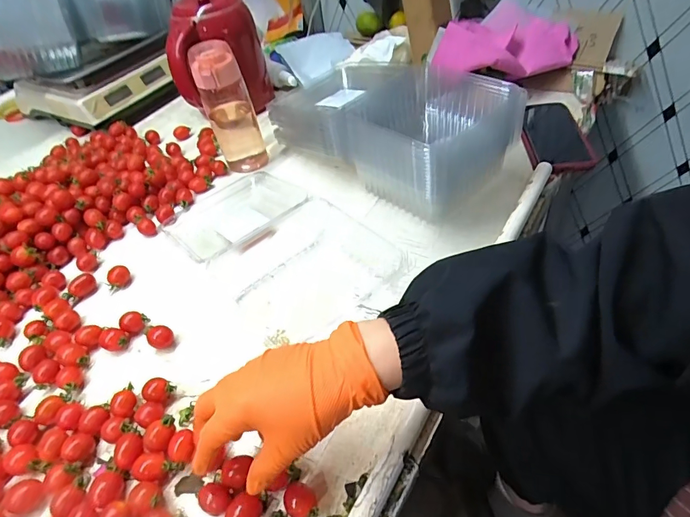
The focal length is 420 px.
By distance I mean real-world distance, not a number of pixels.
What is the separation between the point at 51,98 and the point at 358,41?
2.036 feet

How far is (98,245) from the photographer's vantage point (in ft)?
1.951

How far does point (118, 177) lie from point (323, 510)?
22.50 inches

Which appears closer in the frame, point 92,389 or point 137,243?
point 92,389

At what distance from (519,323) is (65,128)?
3.224ft

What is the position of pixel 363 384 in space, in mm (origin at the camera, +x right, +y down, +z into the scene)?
(11, 78, 262)

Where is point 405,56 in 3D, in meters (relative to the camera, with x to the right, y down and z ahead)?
(0.109, -0.364, 0.762)

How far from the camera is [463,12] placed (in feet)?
2.590

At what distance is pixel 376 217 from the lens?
557 millimetres

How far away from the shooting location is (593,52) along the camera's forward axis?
671mm

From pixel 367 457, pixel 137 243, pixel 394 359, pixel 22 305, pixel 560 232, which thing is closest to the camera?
pixel 394 359

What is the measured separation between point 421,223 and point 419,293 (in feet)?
0.875

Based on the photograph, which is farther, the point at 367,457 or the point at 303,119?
the point at 303,119

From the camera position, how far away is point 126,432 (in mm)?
380

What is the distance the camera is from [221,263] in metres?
0.532

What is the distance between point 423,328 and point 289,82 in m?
0.749

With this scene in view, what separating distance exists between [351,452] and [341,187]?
1.271 ft

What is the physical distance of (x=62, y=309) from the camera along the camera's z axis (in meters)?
0.502

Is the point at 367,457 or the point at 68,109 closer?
the point at 367,457

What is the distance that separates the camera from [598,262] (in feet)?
0.893

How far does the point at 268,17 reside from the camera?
1.159 metres

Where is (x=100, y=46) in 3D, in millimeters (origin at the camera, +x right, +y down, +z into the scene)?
(-531, -461, 916)

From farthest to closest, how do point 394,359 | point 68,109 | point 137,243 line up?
point 68,109
point 137,243
point 394,359
